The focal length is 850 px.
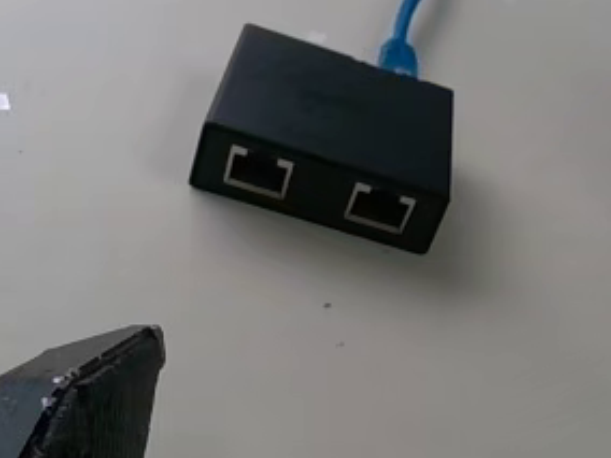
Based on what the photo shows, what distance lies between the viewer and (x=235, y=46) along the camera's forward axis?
0.676 ft

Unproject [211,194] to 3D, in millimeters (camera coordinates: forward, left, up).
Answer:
(190, 20, 7)

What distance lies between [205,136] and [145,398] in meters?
0.098

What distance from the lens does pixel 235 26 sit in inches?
9.18

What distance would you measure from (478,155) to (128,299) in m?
0.105

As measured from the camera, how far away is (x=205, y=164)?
0.188 m

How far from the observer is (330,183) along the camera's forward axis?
0.618ft

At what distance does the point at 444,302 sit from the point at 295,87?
61 millimetres

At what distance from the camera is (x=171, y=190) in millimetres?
184

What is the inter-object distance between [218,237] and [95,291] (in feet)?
0.101

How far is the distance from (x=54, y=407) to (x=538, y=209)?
6.41 inches

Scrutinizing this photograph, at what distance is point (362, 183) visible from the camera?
0.188 meters

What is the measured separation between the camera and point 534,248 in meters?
0.201

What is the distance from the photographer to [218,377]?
0.489 feet

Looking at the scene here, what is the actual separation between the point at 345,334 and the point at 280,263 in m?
0.021

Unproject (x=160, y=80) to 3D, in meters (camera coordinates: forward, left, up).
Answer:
(0.208, 0.034, 0.035)

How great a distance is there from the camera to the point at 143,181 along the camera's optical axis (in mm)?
183

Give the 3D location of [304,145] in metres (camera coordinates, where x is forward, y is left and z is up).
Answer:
(0.186, 0.000, 0.018)
